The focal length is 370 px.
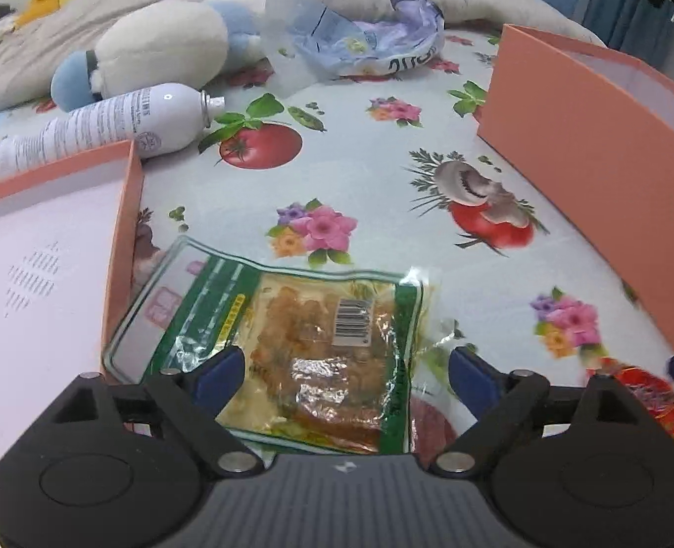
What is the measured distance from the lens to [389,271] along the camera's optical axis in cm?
21.3

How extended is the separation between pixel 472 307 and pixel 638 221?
0.143m

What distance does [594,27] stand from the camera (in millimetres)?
1511

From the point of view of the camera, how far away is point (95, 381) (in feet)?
0.270

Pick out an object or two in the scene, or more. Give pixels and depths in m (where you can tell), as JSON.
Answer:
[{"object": "pink box wall", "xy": [611, 153], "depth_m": 0.198}, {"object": "white spray bottle", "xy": [96, 124], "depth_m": 0.226}, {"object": "pink box lid", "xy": [27, 272]}, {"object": "crumpled plastic bag", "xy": [363, 39], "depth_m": 0.405}, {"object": "green-edged clear snack pack", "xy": [299, 346]}]

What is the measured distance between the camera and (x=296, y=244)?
225 mm

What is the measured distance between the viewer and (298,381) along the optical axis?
0.157 metres

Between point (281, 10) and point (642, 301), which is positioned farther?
point (281, 10)

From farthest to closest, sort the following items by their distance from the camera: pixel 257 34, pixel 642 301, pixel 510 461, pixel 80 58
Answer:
1. pixel 257 34
2. pixel 80 58
3. pixel 642 301
4. pixel 510 461

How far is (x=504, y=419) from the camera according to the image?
2.83 inches

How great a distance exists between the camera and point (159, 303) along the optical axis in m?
0.179

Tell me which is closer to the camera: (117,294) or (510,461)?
(510,461)

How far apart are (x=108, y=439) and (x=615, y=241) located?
0.305 meters

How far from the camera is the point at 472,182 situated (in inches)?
10.97

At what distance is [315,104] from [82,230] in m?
0.240

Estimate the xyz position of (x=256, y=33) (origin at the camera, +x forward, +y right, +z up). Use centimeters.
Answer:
(32.3, -8.7, 25.1)

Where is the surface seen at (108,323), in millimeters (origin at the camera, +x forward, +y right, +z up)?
(146, -105, -23)

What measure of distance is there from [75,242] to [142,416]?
195 millimetres
